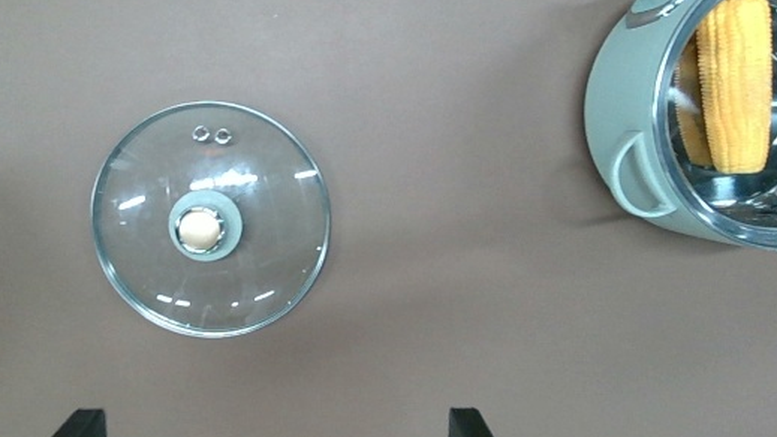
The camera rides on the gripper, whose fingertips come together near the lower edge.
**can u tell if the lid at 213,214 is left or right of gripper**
left

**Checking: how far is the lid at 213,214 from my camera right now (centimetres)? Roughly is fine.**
55

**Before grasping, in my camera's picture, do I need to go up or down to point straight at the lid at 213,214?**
up

